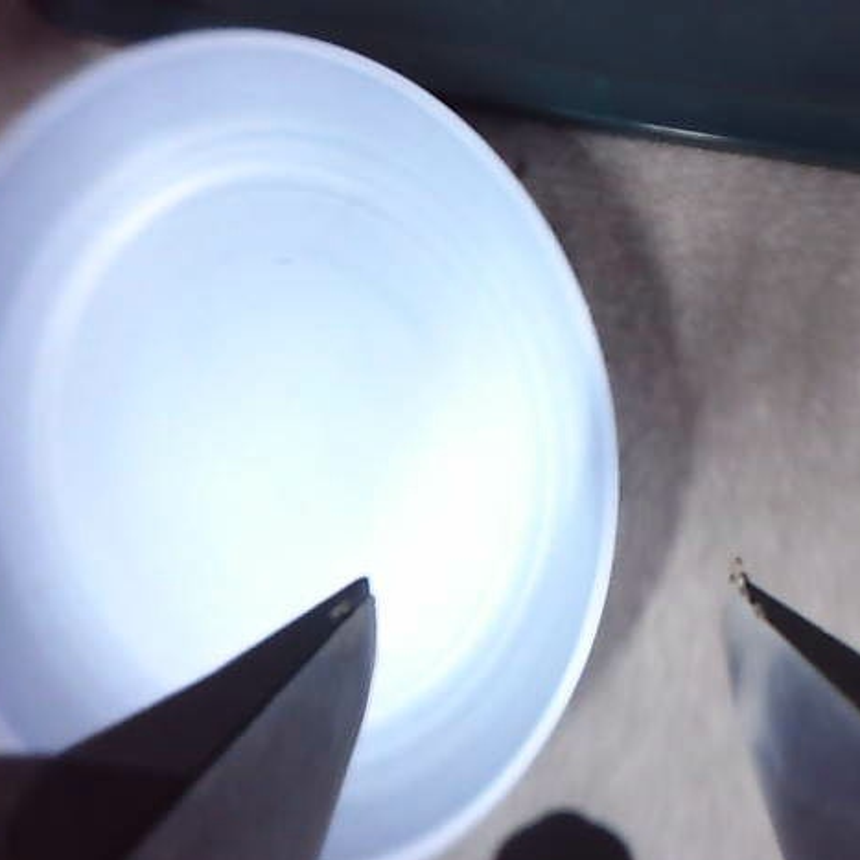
Compute the distance along the gripper's forward axis from the finger tips to the blue plate near (262, 424). (in centimeters)
10.0 centimetres
How far must I translate sideways so my jaws align with the blue plate near (262, 424)? (in centimeters)
left by 7.6 centimetres
